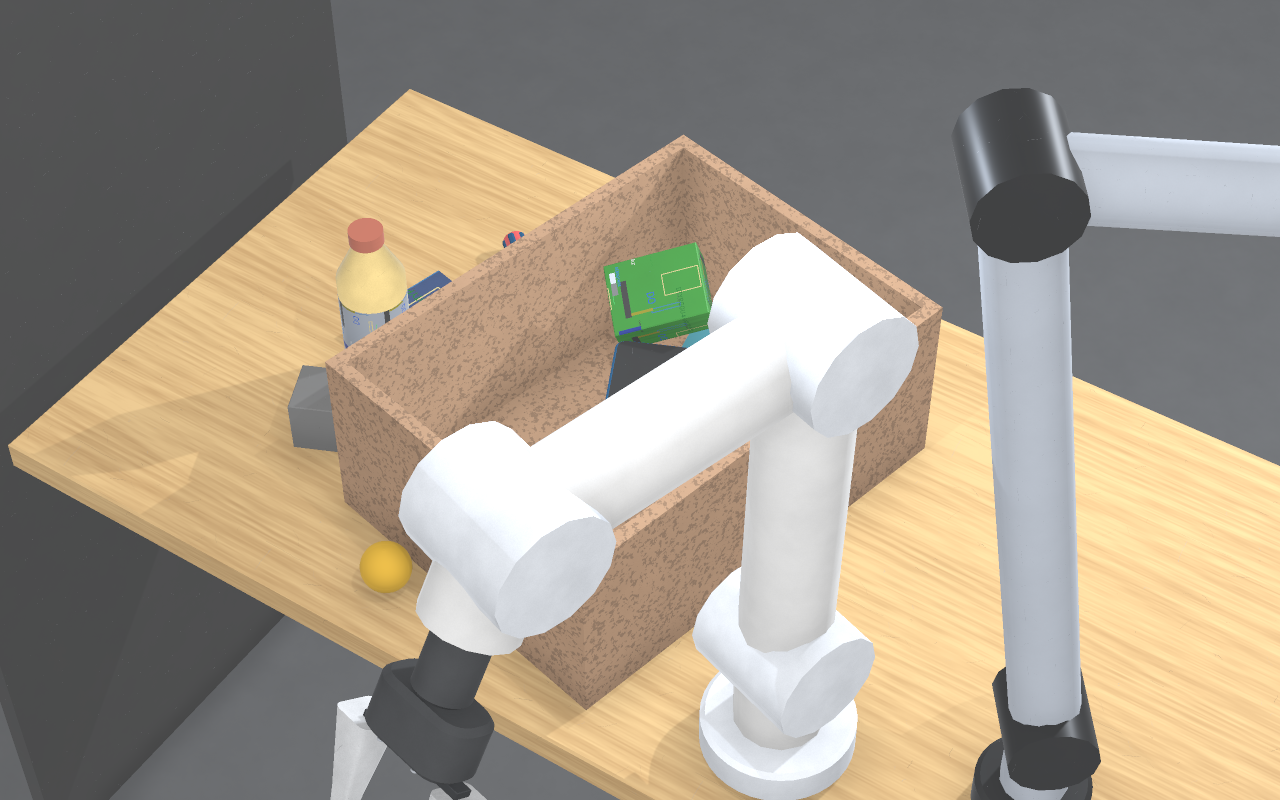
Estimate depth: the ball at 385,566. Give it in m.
1.91
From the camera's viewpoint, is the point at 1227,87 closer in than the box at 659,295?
No.
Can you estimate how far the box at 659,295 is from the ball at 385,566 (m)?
0.33
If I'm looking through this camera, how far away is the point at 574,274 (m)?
2.04
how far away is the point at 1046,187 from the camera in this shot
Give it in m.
1.29
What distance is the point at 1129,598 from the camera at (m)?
1.93
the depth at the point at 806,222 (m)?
1.99
